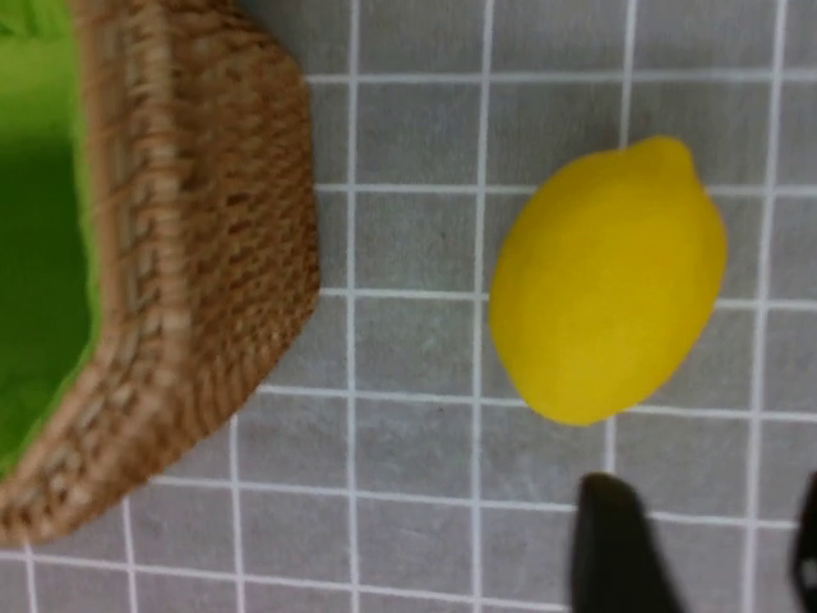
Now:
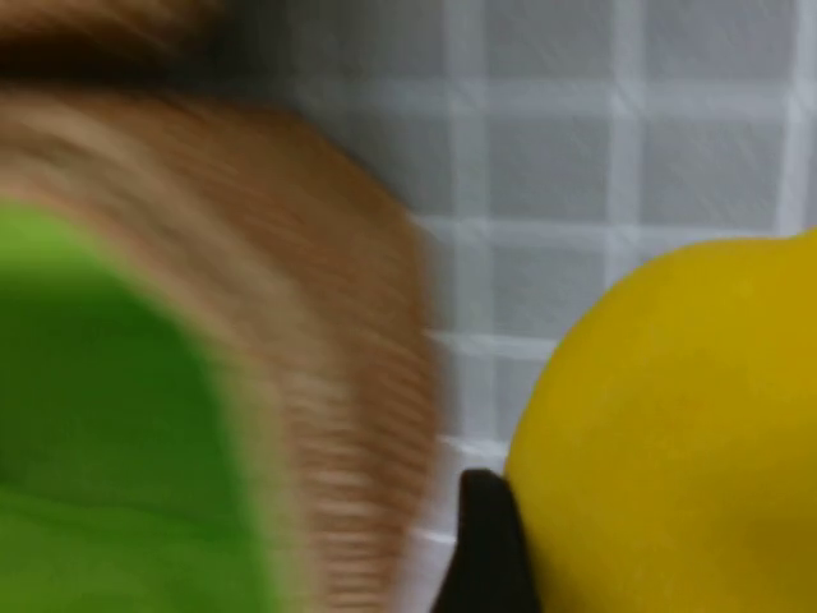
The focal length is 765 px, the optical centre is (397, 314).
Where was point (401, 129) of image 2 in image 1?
out of view
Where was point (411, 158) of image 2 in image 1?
out of view
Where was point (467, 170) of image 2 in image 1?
out of view
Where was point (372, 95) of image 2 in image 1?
out of view
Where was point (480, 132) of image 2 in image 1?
out of view
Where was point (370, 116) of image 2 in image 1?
out of view
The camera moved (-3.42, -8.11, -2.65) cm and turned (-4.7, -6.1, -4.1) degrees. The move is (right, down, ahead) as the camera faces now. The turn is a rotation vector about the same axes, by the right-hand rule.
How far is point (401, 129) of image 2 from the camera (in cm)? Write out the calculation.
Same point in image 1: out of view, so can't triangulate
Estimated depth ≈ 26.0 cm
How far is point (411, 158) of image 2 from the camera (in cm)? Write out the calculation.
Same point in image 1: out of view, so can't triangulate
Estimated depth ≈ 26.2 cm
